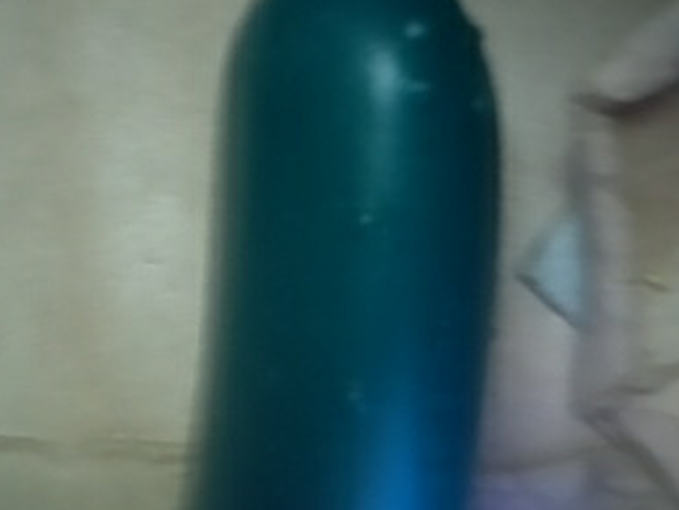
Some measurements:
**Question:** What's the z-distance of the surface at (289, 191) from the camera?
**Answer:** about 2.9 inches

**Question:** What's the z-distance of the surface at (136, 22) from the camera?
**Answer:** about 3.6 inches

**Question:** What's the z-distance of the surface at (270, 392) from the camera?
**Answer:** about 2.9 inches

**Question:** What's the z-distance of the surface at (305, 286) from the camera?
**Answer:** about 2.9 inches

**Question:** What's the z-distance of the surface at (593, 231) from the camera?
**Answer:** about 3.3 inches

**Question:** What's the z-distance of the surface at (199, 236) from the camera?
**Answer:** about 3.4 inches

